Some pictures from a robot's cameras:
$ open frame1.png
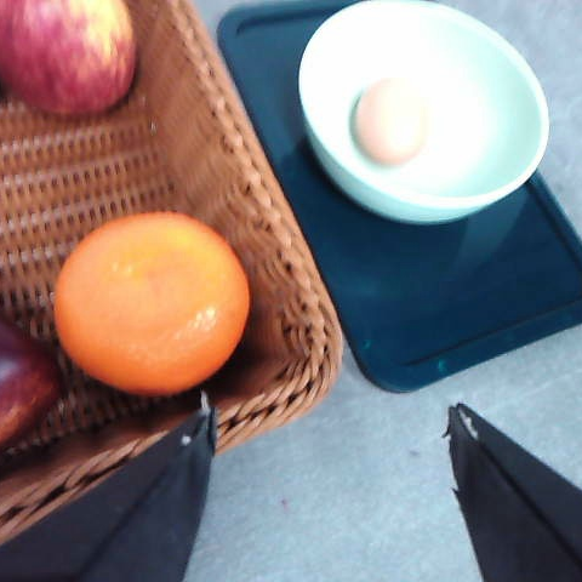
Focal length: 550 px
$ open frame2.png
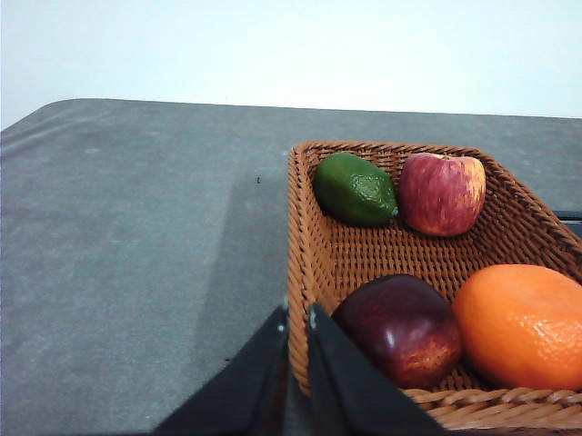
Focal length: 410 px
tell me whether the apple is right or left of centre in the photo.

Right

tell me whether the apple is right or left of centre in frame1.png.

Left

